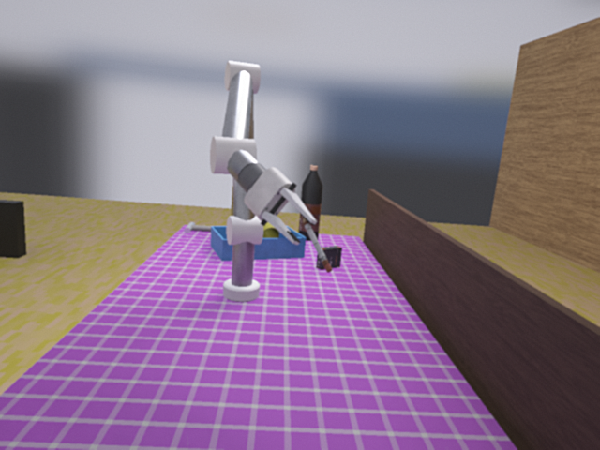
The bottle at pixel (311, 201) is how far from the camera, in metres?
1.78m.
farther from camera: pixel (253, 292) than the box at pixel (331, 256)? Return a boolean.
False
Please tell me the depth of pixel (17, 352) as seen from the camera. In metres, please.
1.97m.
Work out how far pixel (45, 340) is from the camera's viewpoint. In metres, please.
2.10m.
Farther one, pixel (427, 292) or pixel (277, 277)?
Pixel (277, 277).
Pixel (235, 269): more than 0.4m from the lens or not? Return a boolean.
True
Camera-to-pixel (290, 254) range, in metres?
1.53m.
